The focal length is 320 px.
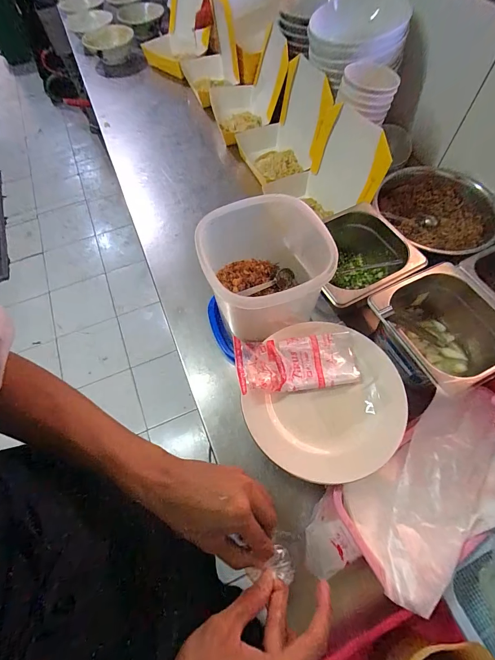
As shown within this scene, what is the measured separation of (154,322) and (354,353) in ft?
4.082

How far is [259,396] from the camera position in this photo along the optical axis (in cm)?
40.0

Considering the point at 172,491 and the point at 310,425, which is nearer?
the point at 172,491

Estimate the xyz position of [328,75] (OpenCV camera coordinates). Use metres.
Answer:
(0.149, -0.469, 0.582)

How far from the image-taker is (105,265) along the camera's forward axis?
68.06 inches

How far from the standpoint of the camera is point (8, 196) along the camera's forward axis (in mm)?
2043

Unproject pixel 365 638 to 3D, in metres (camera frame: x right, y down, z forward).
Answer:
(0.125, 0.328, 0.336)

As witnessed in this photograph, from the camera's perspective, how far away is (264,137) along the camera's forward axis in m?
0.785

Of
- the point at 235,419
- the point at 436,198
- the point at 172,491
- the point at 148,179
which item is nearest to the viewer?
the point at 172,491

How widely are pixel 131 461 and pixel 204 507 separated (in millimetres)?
85

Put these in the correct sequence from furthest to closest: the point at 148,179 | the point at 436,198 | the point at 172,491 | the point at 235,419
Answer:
the point at 148,179, the point at 436,198, the point at 235,419, the point at 172,491

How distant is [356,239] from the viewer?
578 mm

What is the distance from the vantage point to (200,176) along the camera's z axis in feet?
2.484

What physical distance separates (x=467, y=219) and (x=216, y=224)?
47.4 centimetres

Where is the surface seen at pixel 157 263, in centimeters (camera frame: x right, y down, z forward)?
(-18.1, -13.4, 63.6)

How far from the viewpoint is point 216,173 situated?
760 mm

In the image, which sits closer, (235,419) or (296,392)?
(296,392)

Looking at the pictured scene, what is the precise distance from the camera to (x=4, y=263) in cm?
176.4

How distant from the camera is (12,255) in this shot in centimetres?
177.6

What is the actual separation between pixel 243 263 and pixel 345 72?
0.374 metres

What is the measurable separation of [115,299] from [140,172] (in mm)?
945

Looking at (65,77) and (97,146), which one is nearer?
(65,77)

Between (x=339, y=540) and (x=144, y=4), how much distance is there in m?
1.632
